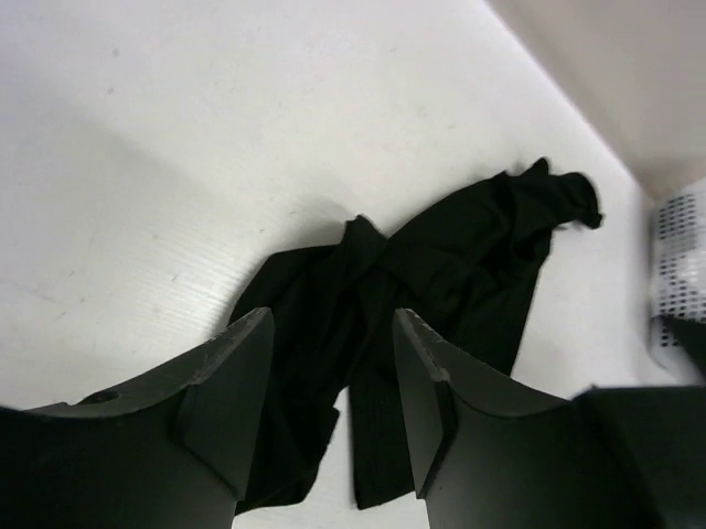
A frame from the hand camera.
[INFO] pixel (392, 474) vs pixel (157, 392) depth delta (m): 0.243
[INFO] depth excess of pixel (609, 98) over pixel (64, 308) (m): 0.388
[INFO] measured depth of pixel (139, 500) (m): 0.063
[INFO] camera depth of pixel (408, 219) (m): 0.371
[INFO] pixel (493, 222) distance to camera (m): 0.419
